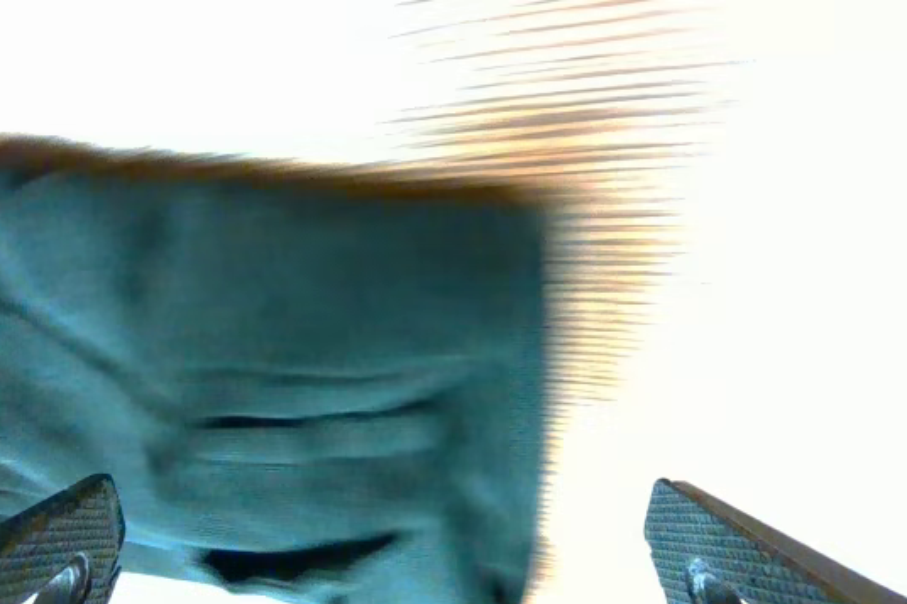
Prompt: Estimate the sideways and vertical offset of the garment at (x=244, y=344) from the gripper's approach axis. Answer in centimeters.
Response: Move the gripper 2.6 centimeters left and 2.5 centimeters up.

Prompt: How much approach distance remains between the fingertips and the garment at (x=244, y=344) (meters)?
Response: Close to 0.012 meters.

